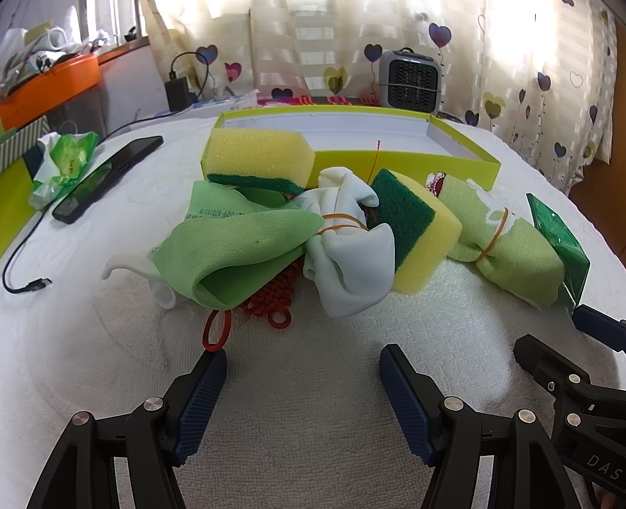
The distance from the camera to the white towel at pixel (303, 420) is 10 cm.
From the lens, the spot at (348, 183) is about 14 cm away.
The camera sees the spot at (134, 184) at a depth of 23 cm.
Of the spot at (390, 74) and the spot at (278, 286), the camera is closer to the spot at (278, 286).
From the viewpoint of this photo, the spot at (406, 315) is 14 cm away.
